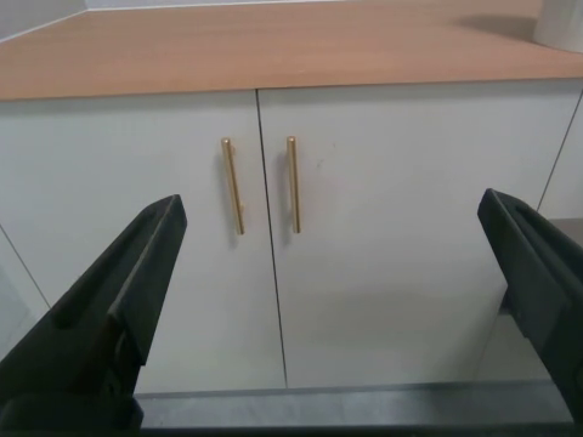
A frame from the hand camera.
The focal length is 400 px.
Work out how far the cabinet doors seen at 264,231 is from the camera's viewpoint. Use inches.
23.8

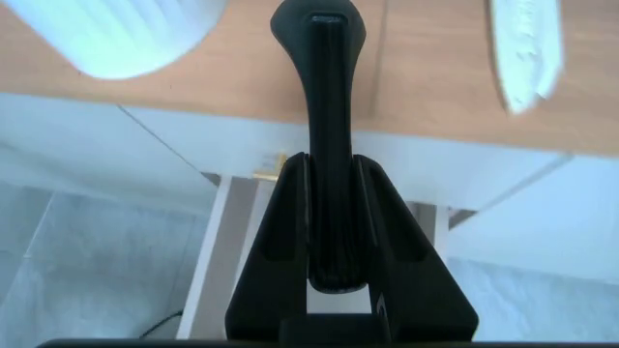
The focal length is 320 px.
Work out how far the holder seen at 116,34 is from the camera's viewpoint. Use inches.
8.6

